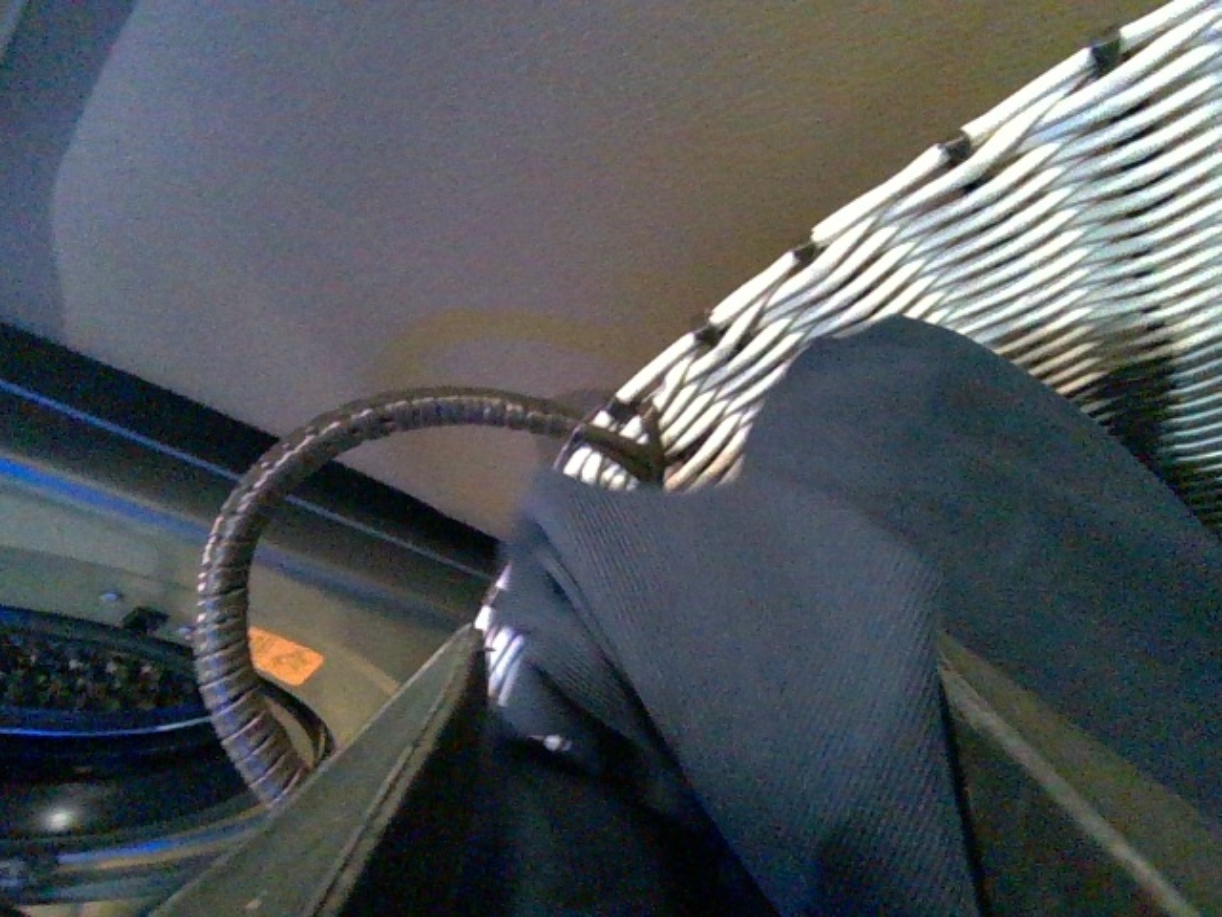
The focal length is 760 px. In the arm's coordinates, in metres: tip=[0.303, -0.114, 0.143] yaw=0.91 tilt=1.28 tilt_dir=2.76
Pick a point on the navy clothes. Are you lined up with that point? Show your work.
Navy clothes: pixel (821, 633)
Spot straight below the gripper: (692, 648)
Error right in the image ≈ 0.018 m
Error up in the image ≈ -0.001 m
Image right, in the arm's axes = (cos(yaw), sin(yaw)) = (cos(0.91), sin(0.91)) = (0.614, 0.790)
Image up, in the arm's axes = (-sin(yaw), cos(yaw)) = (-0.790, 0.614)
Move = error right · image right + error up · image up = 0.018 · (0.614, 0.790) + (-0.001) · (-0.790, 0.614) = (0.012, 0.014) m
New position = tip + move = (0.303, -0.114) + (0.012, 0.014) = (0.315, -0.100) m
Distance to move = √(0.012² + 0.014²) = 0.018 m
Lined up (within 0.02 m)? 0.018 < 0.02, so yes
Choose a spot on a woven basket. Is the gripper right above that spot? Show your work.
Woven basket: pixel (991, 249)
Spot straight below the gripper: (692, 648)
Error right in the image ≈ 0.046 m
Error up in the image ≈ 0.137 m
Image right, in the arm's axes = (cos(yaw), sin(yaw)) = (cos(0.91), sin(0.91)) = (0.614, 0.790)
Image up, in the arm's axes = (-sin(yaw), cos(yaw)) = (-0.790, 0.614)
Move = error right · image right + error up · image up = 0.046 · (0.614, 0.790) + 0.137 · (-0.790, 0.614) = (-0.080, 0.120) m
New position = tip + move = (0.303, -0.114) + (-0.080, 0.120) = (0.223, 0.006) m
Distance to move = √((-0.080)² + 0.120²) = 0.144 m
Lined up (within 0.02 m)? 0.144 ≥ 0.02, so no
